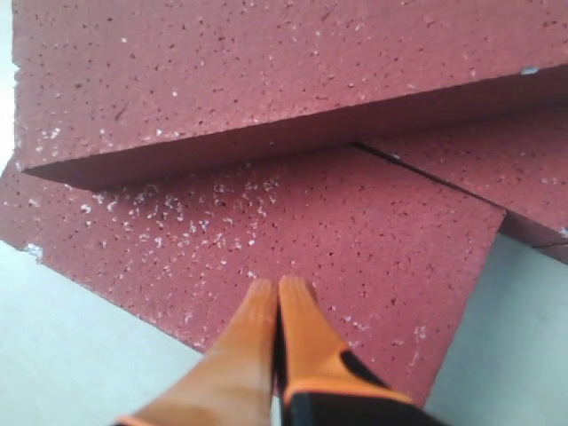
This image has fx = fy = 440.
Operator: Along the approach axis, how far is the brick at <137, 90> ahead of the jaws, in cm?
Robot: About 7.5 cm.
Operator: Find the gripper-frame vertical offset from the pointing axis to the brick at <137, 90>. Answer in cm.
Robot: It's 5.0 cm up in the gripper's frame.
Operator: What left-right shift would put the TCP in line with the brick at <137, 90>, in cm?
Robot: 5.6 cm left, roughly.
